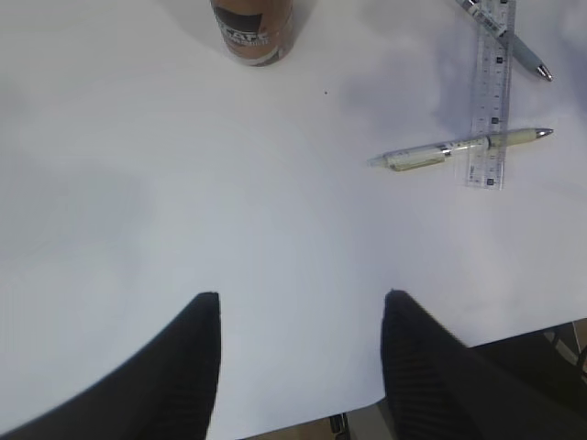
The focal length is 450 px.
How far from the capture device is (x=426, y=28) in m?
0.381

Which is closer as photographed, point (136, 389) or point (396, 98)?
point (136, 389)

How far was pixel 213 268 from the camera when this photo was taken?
37.0 centimetres

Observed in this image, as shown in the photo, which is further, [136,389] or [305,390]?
[305,390]

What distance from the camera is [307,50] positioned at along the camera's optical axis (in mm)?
381

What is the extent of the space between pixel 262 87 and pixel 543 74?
23.0 cm

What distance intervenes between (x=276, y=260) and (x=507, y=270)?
0.187 metres

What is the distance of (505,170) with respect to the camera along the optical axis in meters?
0.373

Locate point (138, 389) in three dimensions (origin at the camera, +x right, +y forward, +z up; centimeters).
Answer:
(-2.6, 7.5, -3.0)

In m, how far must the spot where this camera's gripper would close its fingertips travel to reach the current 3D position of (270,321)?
0.255

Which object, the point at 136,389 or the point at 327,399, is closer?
the point at 136,389

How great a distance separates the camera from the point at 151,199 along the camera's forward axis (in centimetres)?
37.3

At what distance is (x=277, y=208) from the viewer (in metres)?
0.372

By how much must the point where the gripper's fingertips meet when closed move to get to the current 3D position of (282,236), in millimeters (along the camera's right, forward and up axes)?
(-12, 250, 6)

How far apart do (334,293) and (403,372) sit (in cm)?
26.8

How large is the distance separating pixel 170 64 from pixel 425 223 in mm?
250

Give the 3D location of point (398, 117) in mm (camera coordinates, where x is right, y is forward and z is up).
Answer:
(86, 376, 73)

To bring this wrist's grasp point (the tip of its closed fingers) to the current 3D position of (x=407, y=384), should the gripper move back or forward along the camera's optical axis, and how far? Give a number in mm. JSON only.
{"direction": "back", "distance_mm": 22}

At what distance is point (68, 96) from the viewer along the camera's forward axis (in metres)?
0.380

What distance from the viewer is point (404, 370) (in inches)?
3.94

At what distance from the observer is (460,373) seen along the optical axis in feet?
0.261

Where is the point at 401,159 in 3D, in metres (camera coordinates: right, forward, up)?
(0.087, 0.367, 0.037)

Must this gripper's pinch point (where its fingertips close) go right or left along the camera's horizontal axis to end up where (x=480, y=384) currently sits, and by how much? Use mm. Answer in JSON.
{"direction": "right", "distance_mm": 29}

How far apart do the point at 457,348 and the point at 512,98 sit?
34.5 cm

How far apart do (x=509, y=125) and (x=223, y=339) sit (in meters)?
0.293
